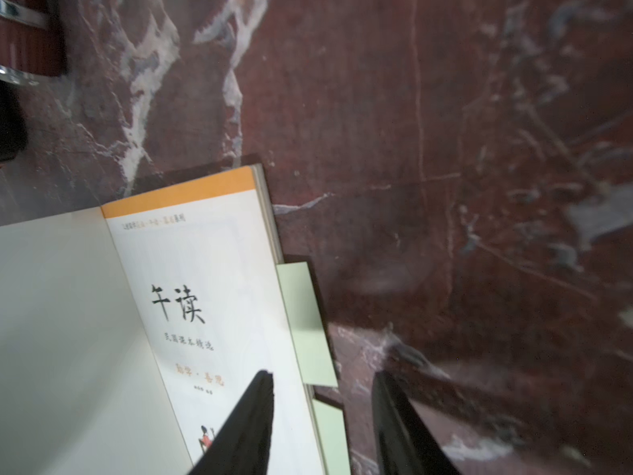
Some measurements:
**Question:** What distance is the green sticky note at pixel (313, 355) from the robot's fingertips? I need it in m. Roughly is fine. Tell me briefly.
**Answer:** The distance from the fingertips to the green sticky note at pixel (313, 355) is 0.02 m.

